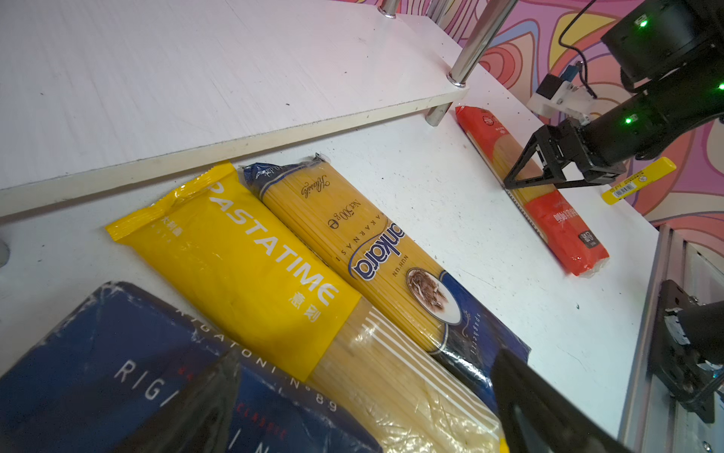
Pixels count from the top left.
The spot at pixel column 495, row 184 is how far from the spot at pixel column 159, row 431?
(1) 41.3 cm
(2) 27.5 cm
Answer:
1
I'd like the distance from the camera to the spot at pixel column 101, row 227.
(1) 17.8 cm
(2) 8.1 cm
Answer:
1
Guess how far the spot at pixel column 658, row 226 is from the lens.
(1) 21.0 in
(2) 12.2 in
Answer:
1
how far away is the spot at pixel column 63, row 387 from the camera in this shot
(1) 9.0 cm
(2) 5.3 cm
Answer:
1
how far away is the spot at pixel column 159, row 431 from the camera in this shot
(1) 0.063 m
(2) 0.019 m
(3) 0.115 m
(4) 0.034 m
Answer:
1
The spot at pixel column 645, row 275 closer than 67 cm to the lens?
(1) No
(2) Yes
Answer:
2
